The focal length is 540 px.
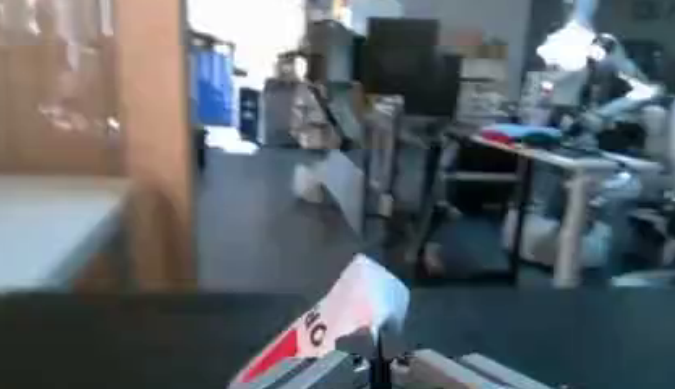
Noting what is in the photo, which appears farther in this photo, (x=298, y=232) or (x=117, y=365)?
(x=298, y=232)

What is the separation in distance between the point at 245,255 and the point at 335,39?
1.345m

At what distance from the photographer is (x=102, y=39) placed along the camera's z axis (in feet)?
3.802

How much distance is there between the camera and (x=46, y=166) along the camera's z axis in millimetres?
1200

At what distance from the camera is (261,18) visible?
23.911 ft

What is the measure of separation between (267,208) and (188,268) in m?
2.912

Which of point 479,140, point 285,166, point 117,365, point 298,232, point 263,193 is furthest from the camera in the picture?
point 285,166

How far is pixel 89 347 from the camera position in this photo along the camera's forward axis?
0.486 metres

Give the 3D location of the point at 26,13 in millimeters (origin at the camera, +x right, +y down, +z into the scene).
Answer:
(-659, -382, 1154)

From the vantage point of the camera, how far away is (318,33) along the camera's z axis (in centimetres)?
321.9

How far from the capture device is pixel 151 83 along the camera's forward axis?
3.417 ft

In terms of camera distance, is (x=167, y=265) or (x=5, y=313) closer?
(x=5, y=313)

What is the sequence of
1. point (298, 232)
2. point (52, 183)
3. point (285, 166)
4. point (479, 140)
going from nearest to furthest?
point (52, 183) → point (479, 140) → point (298, 232) → point (285, 166)

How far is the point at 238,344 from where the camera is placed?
0.508 meters

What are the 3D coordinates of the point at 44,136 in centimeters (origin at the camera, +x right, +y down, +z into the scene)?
(-64.8, -12.6, 119.6)

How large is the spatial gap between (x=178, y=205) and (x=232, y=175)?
3.959m

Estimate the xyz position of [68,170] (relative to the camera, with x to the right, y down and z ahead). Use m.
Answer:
(-0.597, -0.051, 1.198)

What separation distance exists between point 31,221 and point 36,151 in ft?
1.410

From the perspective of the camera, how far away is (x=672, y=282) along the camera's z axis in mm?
2209

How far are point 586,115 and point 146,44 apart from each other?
241.7 centimetres

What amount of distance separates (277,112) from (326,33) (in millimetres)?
3644

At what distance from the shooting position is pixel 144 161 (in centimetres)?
111.6
